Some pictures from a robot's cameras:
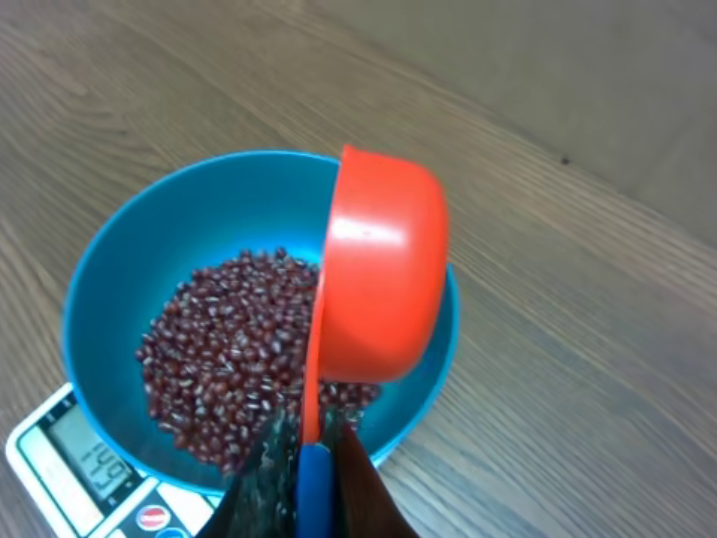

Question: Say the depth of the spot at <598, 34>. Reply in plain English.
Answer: 35.0 centimeters or so.

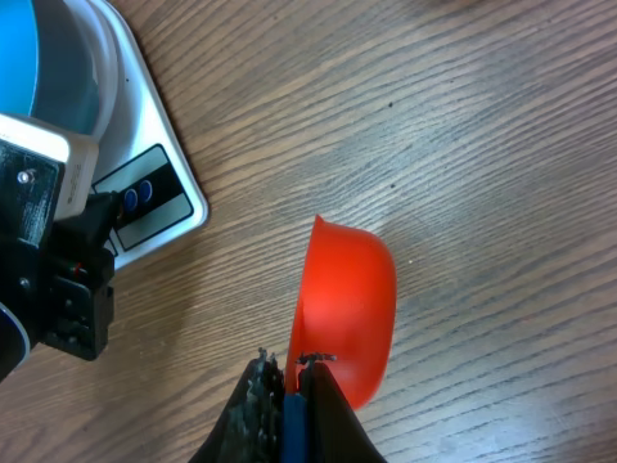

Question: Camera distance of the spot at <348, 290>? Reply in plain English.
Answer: Roughly 12.5 centimeters from the viewpoint.

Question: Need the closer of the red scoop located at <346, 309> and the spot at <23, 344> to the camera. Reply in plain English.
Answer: The red scoop located at <346, 309> is closest.

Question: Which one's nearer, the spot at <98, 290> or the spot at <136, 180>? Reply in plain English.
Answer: I'd say the spot at <98, 290>.

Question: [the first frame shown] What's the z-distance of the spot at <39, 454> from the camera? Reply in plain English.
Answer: Estimated at 24.0 centimeters.

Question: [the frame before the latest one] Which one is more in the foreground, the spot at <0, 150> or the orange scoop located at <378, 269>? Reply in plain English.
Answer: Closer: the orange scoop located at <378, 269>

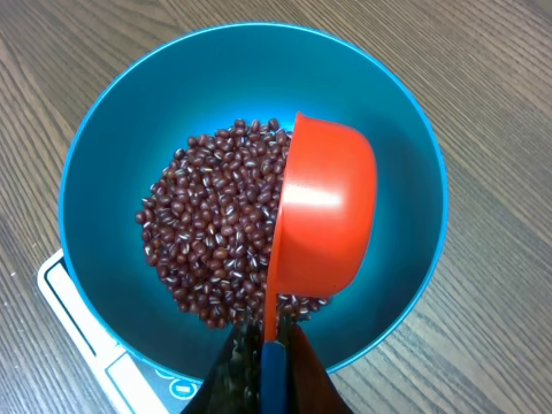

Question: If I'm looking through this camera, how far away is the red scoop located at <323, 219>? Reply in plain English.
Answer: Around 10.9 centimeters.

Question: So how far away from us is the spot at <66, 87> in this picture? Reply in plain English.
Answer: The depth is 29.7 centimeters.

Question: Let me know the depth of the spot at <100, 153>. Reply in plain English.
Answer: The spot at <100, 153> sits about 18.1 centimeters away.

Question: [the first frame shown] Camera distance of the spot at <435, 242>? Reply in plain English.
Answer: The spot at <435, 242> sits about 11.2 centimeters away.

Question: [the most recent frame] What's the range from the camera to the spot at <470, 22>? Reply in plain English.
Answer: It's about 31.0 centimeters away.

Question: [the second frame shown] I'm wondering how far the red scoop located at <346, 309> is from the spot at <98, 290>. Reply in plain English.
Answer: Roughly 14.7 centimeters.

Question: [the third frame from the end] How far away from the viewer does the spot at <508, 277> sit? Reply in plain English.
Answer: Approximately 34.9 centimeters.

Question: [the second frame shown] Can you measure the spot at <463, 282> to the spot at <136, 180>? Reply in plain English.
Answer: Close to 23.2 centimeters.

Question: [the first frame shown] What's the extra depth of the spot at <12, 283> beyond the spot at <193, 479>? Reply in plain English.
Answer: The gap is 13.2 centimeters.

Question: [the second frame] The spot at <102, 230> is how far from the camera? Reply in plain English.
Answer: Looks like 26.4 centimeters.

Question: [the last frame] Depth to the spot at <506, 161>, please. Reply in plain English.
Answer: Maybe 27.2 centimeters.

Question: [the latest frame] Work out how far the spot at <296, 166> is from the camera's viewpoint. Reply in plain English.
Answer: Depth: 11.2 centimeters.

